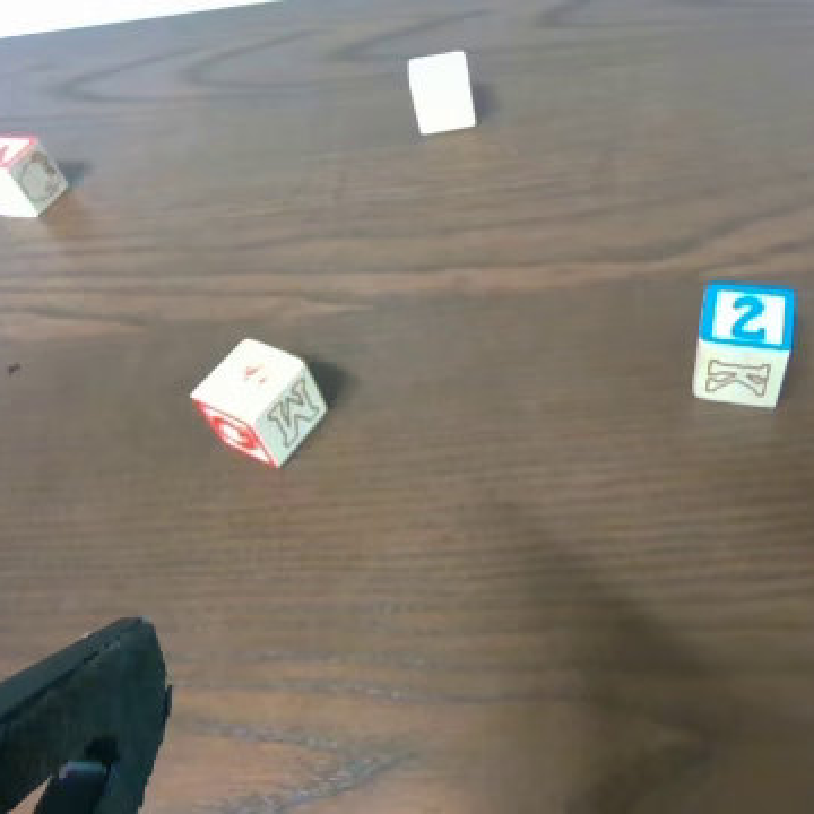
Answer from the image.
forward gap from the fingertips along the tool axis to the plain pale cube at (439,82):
35 cm
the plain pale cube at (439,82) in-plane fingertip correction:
left by 4 cm; up by 7 cm
